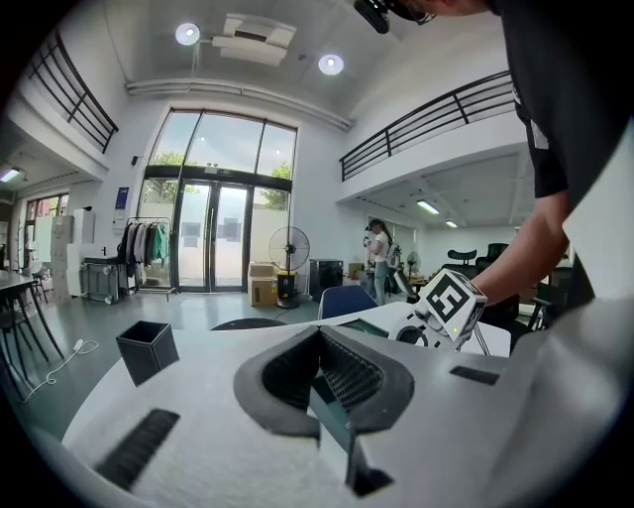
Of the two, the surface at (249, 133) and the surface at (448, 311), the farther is the surface at (249, 133).
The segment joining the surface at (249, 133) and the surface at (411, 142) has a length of 12.6ft.
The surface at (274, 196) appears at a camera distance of 11.7ft.
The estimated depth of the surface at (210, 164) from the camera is 9.0ft.
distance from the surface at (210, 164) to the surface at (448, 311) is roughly 14.1ft
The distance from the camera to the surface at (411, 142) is 7.3ft.
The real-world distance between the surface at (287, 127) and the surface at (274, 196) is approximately 7.3ft.
